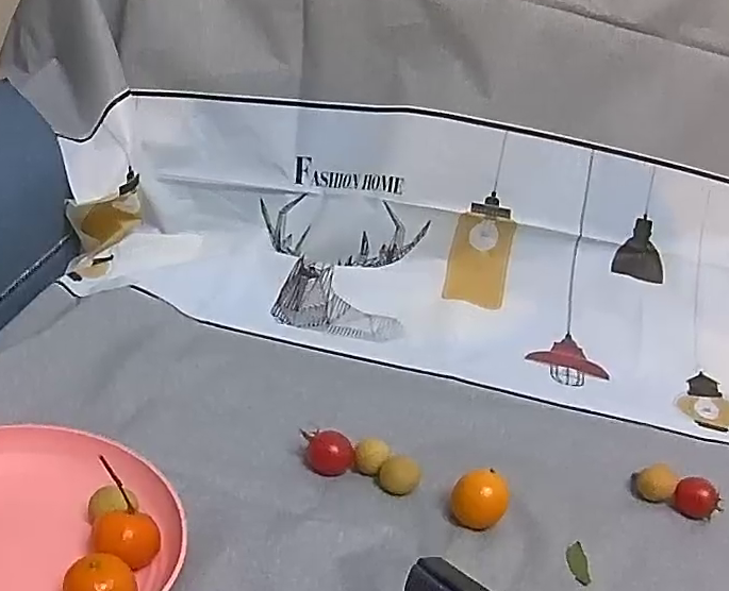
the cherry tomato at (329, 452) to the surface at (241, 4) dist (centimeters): 48
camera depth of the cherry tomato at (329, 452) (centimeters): 53
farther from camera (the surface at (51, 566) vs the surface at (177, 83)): surface at (177, 83)
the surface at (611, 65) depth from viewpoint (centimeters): 75
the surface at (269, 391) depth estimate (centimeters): 61
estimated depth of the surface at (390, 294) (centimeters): 76
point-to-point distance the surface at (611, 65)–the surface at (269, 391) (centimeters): 47
